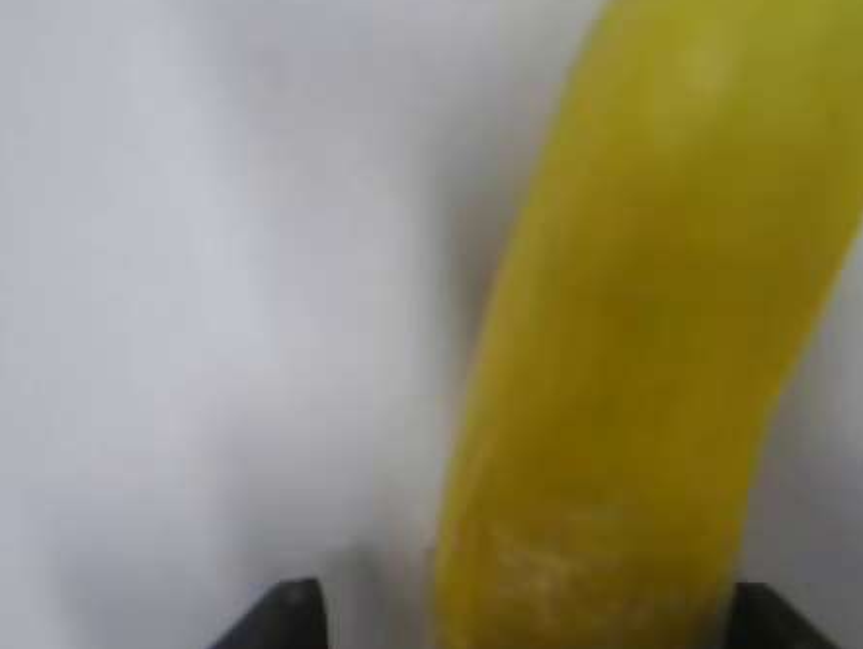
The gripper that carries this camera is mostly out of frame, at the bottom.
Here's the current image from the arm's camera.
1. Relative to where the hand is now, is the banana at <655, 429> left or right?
Right
